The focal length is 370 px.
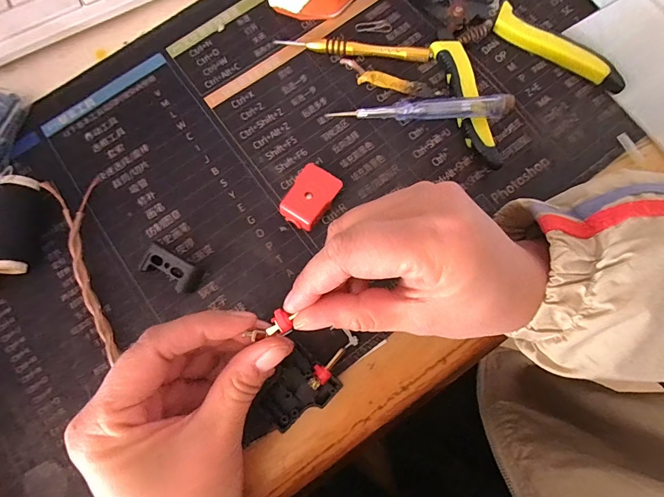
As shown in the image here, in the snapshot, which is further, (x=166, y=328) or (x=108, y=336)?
(x=108, y=336)

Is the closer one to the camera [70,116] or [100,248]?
[100,248]

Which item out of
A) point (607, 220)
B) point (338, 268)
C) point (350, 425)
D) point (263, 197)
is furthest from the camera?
point (263, 197)

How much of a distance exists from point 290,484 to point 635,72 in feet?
1.177

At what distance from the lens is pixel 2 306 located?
0.829 ft

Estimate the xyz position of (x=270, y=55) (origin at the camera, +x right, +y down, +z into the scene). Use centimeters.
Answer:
(-4.7, -14.8, 28.6)

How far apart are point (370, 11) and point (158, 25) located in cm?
16.8

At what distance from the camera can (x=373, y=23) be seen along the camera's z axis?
29.0 cm

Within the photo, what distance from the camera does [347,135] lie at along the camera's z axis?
10.61 inches

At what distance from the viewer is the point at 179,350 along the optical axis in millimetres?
165

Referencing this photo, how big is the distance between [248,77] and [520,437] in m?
0.348

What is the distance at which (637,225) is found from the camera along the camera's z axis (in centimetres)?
18.1

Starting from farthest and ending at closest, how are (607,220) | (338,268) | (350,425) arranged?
1. (350,425)
2. (607,220)
3. (338,268)

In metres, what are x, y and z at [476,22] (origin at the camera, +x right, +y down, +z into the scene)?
(0.109, -0.170, 0.281)

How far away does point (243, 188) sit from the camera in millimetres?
264

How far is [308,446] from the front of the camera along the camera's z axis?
0.231 metres

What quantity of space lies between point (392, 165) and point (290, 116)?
84 mm

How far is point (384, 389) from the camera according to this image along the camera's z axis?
23.8 centimetres

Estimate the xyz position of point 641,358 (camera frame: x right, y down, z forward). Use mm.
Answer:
(149, 53, 180)

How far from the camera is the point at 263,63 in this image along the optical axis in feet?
0.935

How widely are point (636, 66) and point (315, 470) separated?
1.135ft

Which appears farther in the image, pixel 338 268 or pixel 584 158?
pixel 584 158

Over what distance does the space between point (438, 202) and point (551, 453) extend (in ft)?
0.727
